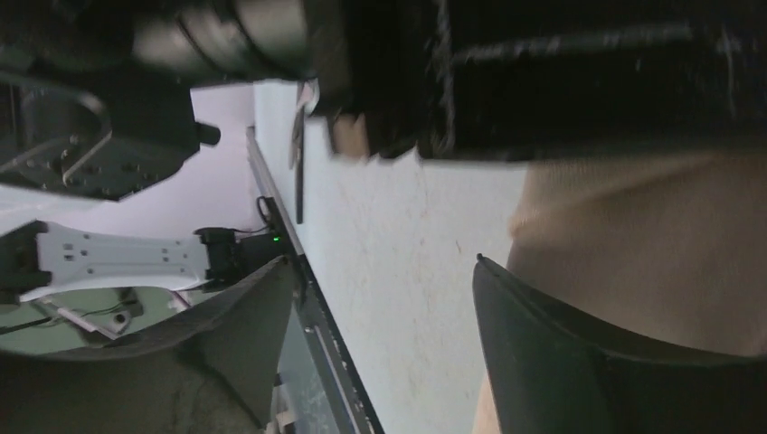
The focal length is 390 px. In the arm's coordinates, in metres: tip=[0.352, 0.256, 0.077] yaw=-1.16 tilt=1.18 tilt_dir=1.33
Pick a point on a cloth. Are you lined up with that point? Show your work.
Cloth: pixel (640, 230)
Going straight down, the gripper lands at: (505, 236)
Error right in the picture: about 0.058 m
Error up in the picture: about 0.021 m
Picture right, in the arm's axes = (cos(yaw), sin(yaw)) = (cos(-1.16), sin(-1.16)) = (0.399, -0.917)
Picture up, in the arm's axes = (-sin(yaw), cos(yaw)) = (0.917, 0.399)
Move = error right * picture right + error up * picture up = 0.058 * (0.399, -0.917) + 0.021 * (0.917, 0.399) = (0.042, -0.045) m
Goal = tip + move = (0.352, 0.256) + (0.042, -0.045) = (0.394, 0.211) m
Distance to move = sqrt(0.042^2 + (-0.045)^2) = 0.062 m
Lined up (within 0.02 m)? 0.062 >= 0.02, so no
